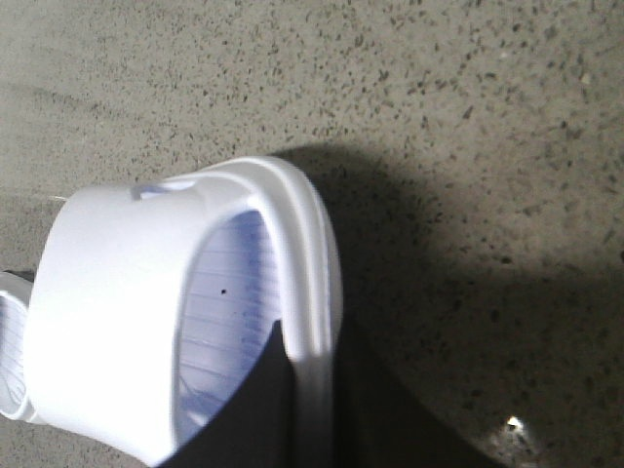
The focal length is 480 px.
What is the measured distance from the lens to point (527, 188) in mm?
122

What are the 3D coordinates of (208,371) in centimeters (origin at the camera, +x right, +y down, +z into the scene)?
(-3.6, 4.9, 15.9)

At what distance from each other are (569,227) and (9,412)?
30.7cm

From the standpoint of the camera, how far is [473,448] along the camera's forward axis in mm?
63

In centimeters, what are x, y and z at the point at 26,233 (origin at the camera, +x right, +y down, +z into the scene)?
(-23.4, 0.8, 39.0)

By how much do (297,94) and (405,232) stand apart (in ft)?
0.239

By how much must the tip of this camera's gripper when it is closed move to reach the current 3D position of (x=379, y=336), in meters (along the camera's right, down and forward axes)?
(0.019, 0.003, 0.032)

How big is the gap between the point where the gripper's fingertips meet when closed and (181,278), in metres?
0.043

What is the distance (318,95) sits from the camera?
17.5 centimetres

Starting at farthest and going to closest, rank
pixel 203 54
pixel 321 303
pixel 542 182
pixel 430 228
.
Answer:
pixel 203 54
pixel 430 228
pixel 542 182
pixel 321 303

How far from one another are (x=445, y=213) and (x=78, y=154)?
278 millimetres

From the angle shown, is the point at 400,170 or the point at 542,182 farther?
the point at 400,170

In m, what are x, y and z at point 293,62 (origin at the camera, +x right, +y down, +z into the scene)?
(-0.008, -0.063, 0.186)

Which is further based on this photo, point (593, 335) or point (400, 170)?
point (400, 170)

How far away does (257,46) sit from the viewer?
20.2cm

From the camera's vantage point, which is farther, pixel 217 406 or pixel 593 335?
pixel 217 406

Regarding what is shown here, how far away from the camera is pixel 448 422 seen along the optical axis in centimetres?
13.2

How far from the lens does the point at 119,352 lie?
13.6cm

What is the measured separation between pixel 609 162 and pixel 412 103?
0.058 m

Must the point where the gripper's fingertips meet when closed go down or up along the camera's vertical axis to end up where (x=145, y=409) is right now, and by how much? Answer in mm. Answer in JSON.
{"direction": "down", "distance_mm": 19}

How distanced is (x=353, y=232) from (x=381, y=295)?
23 millimetres

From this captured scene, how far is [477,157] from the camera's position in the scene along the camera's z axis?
0.433 feet

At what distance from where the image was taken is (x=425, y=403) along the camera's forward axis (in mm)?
137

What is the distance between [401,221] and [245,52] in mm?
111

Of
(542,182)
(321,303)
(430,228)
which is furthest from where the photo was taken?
(430,228)

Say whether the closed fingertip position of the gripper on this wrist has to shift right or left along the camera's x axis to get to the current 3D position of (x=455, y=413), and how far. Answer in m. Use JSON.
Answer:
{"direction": "right", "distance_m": 0.037}

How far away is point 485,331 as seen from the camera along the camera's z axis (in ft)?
0.416
